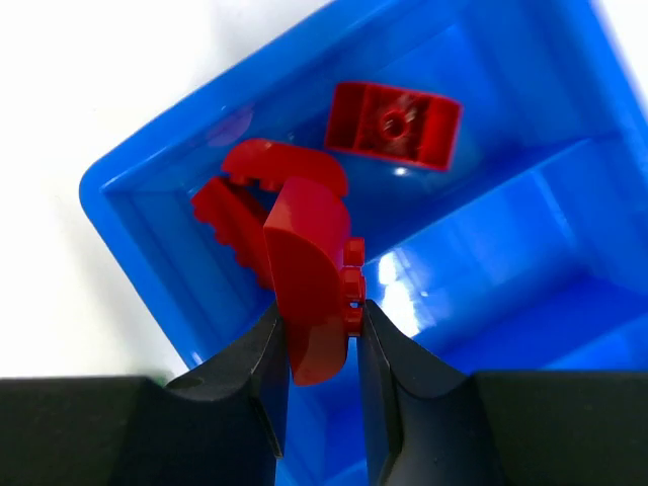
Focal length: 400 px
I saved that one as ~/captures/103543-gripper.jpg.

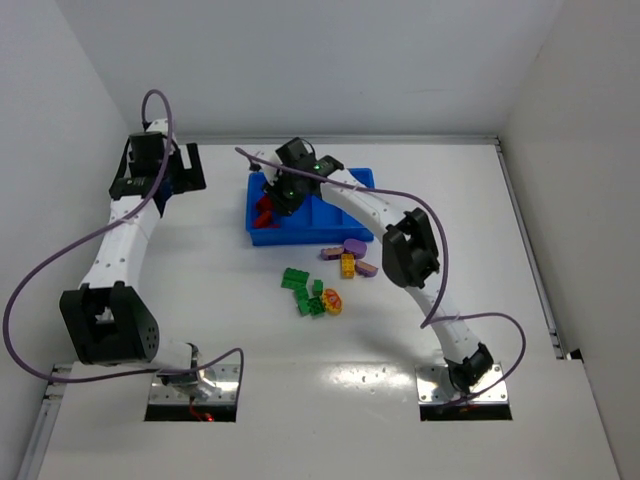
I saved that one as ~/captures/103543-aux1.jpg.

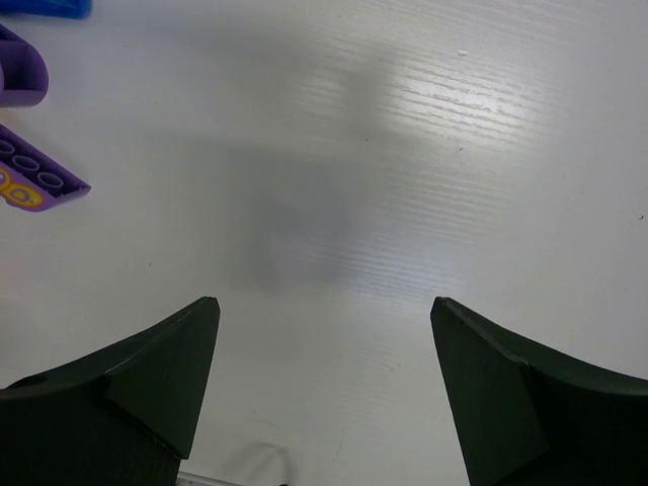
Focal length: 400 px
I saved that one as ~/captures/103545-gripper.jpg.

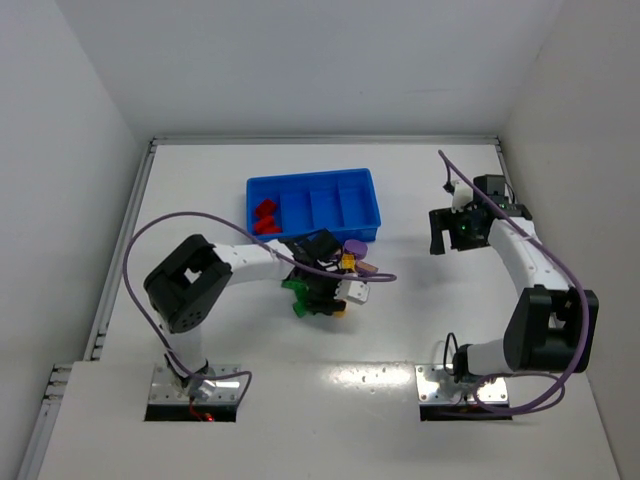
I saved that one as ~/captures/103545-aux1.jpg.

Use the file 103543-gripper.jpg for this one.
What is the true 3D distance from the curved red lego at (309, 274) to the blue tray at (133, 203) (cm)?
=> about 10.2 centimetres
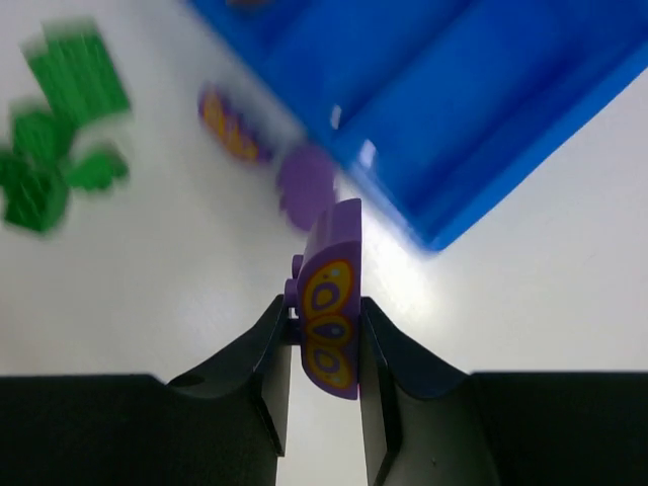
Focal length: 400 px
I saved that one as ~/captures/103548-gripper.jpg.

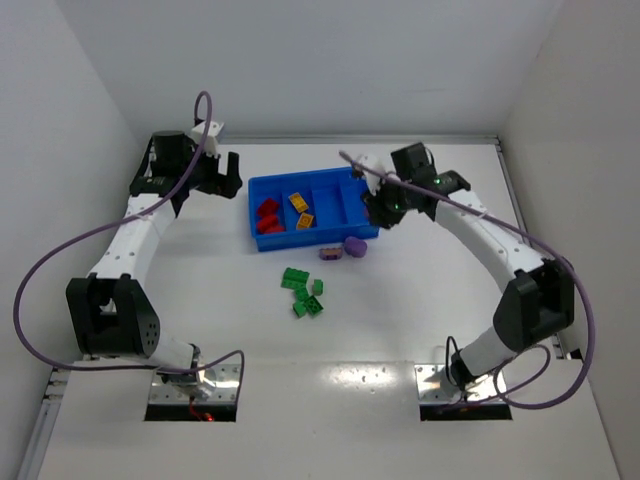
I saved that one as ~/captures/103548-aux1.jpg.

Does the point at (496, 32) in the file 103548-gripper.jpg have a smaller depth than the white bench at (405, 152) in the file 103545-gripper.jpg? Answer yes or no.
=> no
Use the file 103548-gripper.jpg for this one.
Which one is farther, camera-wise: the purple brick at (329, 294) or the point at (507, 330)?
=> the point at (507, 330)
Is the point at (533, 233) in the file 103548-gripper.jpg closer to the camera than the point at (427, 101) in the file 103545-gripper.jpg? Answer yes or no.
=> no
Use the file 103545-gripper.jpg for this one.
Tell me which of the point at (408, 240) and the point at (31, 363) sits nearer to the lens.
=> the point at (408, 240)
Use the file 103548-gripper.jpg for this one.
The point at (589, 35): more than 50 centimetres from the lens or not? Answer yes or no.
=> no
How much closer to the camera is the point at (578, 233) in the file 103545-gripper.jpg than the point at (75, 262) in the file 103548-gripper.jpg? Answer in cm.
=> 7.1 centimetres
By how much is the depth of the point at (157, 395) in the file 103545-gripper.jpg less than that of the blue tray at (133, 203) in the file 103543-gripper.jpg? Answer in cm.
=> 7.4 centimetres
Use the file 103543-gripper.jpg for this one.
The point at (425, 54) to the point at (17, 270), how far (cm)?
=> about 27.4 centimetres
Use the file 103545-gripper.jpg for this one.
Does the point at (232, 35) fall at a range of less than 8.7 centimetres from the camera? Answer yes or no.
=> no
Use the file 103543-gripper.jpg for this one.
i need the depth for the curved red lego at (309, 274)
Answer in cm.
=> about 11.2 centimetres
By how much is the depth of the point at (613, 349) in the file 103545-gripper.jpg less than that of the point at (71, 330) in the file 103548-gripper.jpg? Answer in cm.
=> 5.4 centimetres
